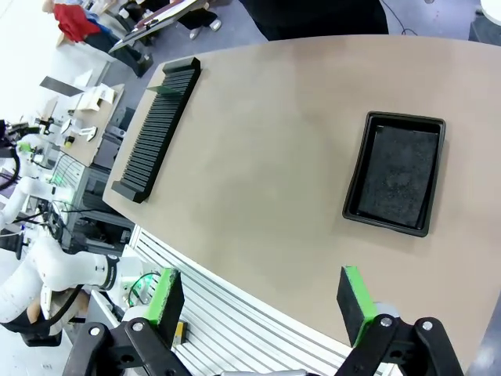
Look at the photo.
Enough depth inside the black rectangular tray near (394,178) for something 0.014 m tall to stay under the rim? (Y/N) Y.
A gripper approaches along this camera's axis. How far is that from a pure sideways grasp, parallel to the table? 50°.
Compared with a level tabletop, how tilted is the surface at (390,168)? 1°.
